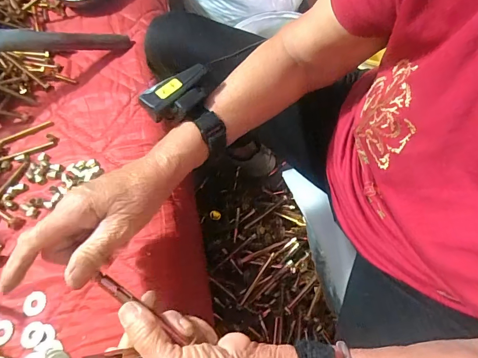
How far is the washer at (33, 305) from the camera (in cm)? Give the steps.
Edge pixels: (34, 291), (34, 316)
Real span ≈ 2.6 cm
Apparent span = 316 - 291 = 25 px
Focal length ≈ 350 px
Distance from the camera = focal length * real span / apparent span = 350 * 2.6 / 25 = 36.4 cm
